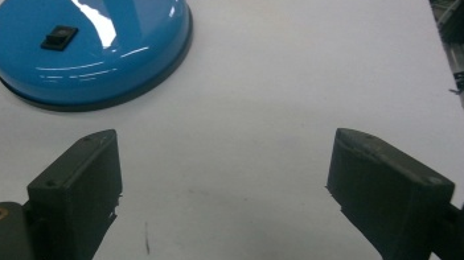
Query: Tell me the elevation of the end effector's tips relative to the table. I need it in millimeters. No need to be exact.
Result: 37 millimeters
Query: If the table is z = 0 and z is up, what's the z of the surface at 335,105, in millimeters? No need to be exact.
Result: 0 millimeters
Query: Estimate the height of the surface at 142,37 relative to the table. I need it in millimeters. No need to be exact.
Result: 24 millimeters
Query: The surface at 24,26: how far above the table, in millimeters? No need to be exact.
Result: 25 millimeters
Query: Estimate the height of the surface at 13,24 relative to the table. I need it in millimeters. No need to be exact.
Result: 25 millimeters
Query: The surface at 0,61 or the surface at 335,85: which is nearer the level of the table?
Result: the surface at 335,85
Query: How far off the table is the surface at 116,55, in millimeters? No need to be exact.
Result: 23 millimeters
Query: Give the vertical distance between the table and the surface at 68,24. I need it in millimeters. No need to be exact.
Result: 25 millimeters
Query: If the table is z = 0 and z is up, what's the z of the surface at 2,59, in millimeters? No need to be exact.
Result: 22 millimeters
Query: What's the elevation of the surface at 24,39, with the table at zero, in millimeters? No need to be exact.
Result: 25 millimeters
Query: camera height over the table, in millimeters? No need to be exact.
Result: 137 millimeters
